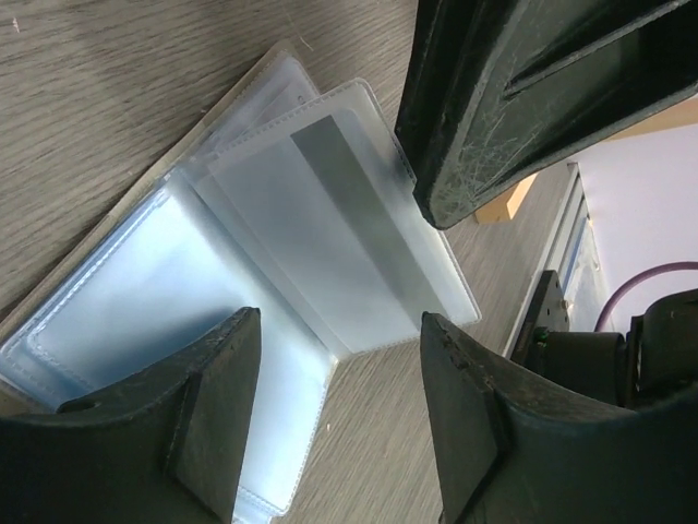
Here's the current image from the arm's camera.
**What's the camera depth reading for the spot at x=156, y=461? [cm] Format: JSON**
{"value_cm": 6.7}

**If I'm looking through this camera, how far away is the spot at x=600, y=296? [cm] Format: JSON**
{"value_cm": 60.5}

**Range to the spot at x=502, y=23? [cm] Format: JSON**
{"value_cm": 10.2}

